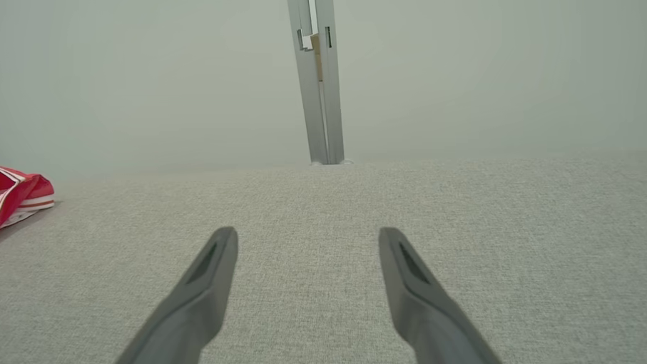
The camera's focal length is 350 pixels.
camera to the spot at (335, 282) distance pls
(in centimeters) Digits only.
25.8

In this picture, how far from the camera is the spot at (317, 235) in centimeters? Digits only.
30.9

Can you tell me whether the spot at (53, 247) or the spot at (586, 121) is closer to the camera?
spot at (53, 247)

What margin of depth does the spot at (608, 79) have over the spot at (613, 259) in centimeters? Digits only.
37.1

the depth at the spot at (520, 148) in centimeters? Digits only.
70.7

